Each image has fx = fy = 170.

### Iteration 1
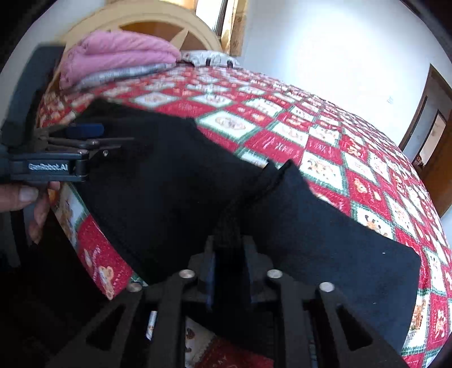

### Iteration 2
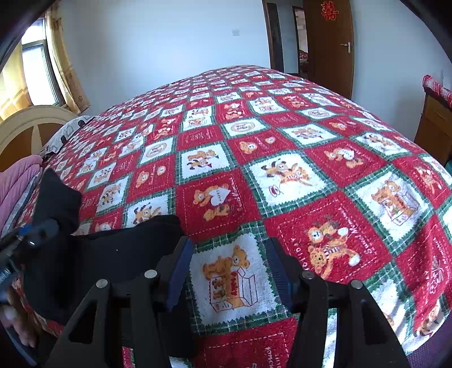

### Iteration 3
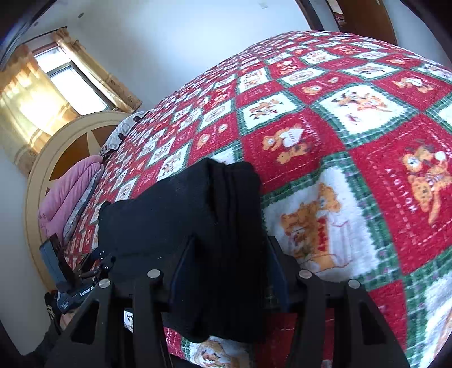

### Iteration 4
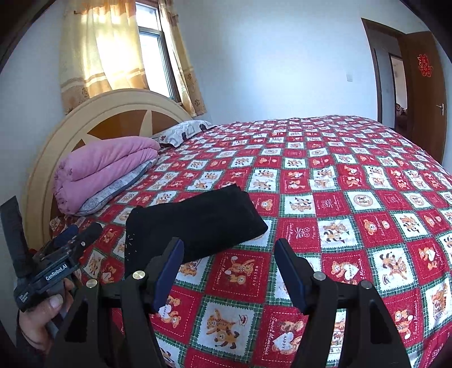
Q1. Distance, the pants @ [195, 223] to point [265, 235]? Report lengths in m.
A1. Approximately 0.138 m.

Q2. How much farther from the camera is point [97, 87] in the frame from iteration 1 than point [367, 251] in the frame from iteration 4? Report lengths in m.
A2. 0.197 m.

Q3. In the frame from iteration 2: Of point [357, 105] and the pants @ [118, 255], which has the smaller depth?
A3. The pants @ [118, 255].

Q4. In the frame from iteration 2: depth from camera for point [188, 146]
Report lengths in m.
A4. Approximately 0.323 m.

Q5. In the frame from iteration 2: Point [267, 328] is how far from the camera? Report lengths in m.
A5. Approximately 0.104 m.

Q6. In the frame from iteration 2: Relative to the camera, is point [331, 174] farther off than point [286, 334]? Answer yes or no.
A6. Yes.

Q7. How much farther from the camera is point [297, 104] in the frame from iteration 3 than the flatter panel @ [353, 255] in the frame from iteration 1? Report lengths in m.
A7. 0.057 m.

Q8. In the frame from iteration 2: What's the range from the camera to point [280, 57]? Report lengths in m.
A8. Approximately 2.799 m.

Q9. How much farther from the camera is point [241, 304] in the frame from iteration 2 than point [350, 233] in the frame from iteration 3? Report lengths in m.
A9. 0.044 m.

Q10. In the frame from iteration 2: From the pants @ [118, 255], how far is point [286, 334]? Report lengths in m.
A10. Approximately 0.194 m.

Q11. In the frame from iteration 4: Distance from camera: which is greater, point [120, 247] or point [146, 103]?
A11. Point [146, 103].

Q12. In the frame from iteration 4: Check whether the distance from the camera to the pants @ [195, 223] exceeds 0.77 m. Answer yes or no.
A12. No.

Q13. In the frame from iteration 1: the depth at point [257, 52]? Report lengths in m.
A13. Approximately 1.716 m.

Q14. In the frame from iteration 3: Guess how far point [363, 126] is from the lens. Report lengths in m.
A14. Approximately 0.102 m.

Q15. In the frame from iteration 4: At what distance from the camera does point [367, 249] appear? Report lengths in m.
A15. Approximately 0.219 m.

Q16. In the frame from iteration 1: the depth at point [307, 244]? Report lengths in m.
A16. Approximately 0.130 m.

